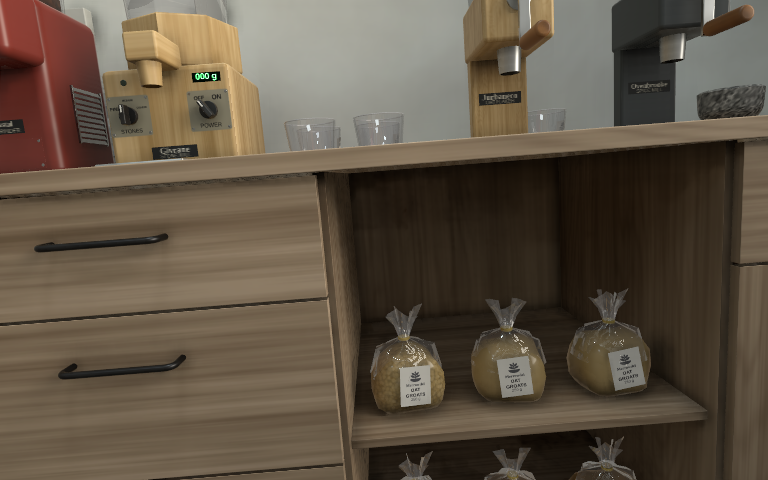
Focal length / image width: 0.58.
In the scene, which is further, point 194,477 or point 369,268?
point 369,268

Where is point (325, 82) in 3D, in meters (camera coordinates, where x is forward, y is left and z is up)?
(1.231, 0.159, 0.429)

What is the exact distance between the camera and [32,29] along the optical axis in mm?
865

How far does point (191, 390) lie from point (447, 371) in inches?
20.17

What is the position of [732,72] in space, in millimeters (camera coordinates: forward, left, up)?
(1250, -965, 464)

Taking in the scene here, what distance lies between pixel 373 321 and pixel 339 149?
790mm

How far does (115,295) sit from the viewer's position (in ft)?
2.14

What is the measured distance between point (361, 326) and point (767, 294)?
901mm

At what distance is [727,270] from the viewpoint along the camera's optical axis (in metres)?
0.69

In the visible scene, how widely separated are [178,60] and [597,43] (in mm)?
1060

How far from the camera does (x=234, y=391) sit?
2.220ft

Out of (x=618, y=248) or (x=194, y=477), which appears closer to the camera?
(x=194, y=477)

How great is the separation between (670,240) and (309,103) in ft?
3.00

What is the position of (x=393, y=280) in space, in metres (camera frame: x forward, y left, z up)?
(1.301, -0.027, -0.117)

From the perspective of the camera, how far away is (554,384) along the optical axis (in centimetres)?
86.8

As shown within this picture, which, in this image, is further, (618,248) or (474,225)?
(474,225)

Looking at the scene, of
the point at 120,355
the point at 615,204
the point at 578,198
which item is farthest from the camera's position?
the point at 578,198

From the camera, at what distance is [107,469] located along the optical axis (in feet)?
2.26

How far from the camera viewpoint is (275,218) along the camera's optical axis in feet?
2.10

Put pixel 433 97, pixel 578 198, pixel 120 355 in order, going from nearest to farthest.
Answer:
pixel 120 355, pixel 578 198, pixel 433 97

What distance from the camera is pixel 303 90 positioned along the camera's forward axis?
123.2 cm

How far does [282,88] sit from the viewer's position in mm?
1230

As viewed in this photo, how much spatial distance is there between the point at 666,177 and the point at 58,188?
0.96 metres
